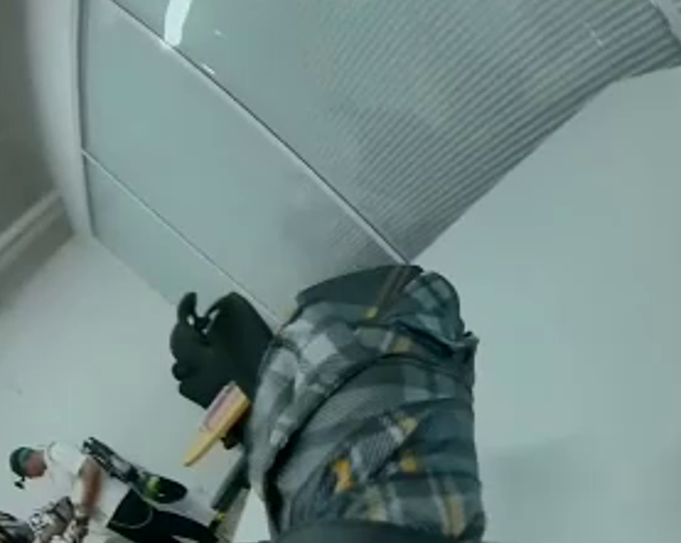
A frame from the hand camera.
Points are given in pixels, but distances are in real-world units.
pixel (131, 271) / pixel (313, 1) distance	2.4 m
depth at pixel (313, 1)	0.9 m
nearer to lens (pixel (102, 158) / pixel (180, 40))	pixel (180, 40)
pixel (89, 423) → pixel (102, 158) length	1.7 m
